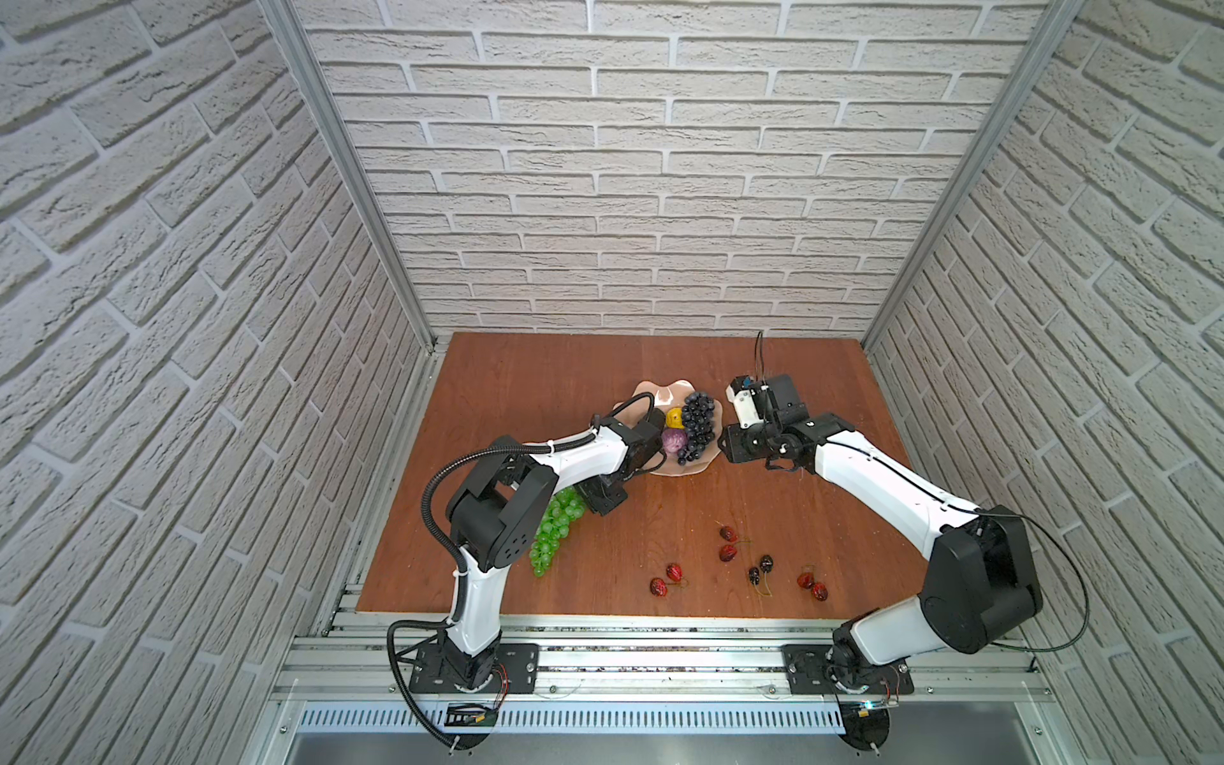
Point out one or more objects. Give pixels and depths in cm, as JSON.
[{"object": "dark cherry pair", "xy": [766, 562], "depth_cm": 84.9}, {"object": "aluminium mounting rail frame", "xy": [599, 675], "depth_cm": 76.1}]
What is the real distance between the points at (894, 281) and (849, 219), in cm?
23.3
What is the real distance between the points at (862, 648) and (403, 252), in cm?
117.0
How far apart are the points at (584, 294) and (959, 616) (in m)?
0.959
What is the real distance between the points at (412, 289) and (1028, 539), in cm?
121.7
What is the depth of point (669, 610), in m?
0.820
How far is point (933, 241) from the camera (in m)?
1.016
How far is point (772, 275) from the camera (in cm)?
113.6
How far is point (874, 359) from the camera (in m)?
1.287
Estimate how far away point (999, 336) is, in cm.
84.4
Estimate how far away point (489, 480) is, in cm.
53.3
